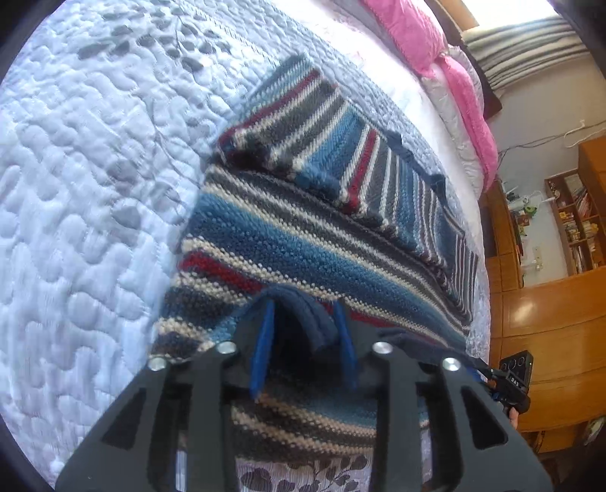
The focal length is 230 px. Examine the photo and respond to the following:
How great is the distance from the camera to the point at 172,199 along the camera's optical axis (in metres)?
0.134

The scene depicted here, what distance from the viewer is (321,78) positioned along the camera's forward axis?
223mm

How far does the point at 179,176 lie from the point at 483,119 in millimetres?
1143

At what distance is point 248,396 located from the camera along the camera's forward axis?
6.3cm

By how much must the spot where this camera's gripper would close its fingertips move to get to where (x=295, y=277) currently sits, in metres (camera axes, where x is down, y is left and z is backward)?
(-0.015, 0.005, -0.032)

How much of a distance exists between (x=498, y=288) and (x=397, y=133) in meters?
1.795

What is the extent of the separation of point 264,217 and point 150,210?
0.259 ft

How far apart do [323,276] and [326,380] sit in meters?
0.077

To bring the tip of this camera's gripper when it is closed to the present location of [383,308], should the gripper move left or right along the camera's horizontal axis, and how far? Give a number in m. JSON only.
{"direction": "right", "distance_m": 0.077}

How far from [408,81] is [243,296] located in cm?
69.0

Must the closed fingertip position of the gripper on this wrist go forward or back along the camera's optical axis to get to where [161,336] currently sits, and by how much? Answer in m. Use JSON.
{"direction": "back", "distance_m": 0.033}

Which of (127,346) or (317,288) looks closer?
(127,346)

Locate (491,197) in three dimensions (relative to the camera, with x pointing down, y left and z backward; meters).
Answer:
(-0.507, -1.829, -1.684)

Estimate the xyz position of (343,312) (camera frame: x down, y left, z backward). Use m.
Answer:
(0.029, -0.018, -0.102)

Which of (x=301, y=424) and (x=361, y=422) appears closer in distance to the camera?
(x=301, y=424)

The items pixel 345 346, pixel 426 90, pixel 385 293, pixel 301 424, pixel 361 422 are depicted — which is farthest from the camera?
pixel 426 90

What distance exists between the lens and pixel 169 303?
0.349 ft

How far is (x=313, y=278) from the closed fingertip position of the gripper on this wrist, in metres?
0.042

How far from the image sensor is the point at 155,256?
0.384ft

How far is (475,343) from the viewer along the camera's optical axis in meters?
0.474

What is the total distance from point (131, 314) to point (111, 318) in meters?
0.013

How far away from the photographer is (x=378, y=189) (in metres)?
0.236

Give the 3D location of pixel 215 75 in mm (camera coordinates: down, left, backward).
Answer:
(-166, 84, -165)

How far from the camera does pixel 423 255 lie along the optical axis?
0.830 ft

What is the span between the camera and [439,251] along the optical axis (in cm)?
31.4

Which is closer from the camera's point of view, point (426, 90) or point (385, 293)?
point (385, 293)

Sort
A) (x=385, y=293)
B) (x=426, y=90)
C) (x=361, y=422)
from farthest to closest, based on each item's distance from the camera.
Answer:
(x=426, y=90) → (x=385, y=293) → (x=361, y=422)
